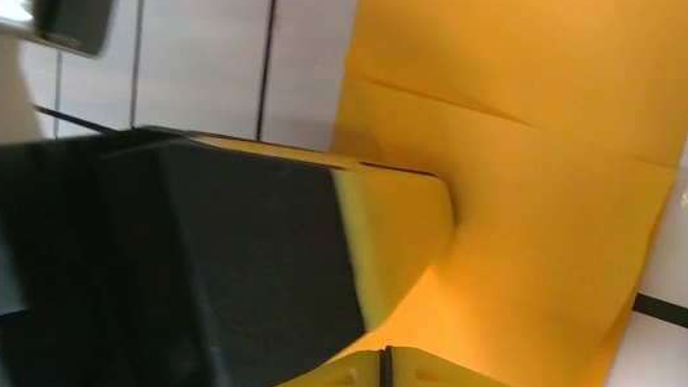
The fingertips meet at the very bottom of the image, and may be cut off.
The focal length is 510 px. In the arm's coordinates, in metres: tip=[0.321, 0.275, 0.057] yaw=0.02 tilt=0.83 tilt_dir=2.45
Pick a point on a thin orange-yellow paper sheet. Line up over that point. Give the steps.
Thin orange-yellow paper sheet: at (541, 8)
Going straight down, the gripper lands at: (500, 330)
Error right in the picture ≈ 0.015 m
Error up in the picture ≈ 0.077 m
Picture right, in the arm's axes = (cos(yaw), sin(yaw)) = (cos(0.02), sin(0.02)) = (1.000, 0.020)
Picture up, in the arm's axes = (-sin(yaw), cos(yaw)) = (-0.020, 1.000)
Move = error right * picture right + error up * picture up = 0.015 * (1.000, 0.020) + 0.077 * (-0.020, 1.000) = (0.013, 0.077) m
Target = tip + move = (0.321, 0.275) + (0.013, 0.077) = (0.334, 0.352) m
Length of the move = sqrt(0.013^2 + 0.077^2) = 0.078 m
Already lined up (within 0.02 m)? 0.078 >= 0.02, so no
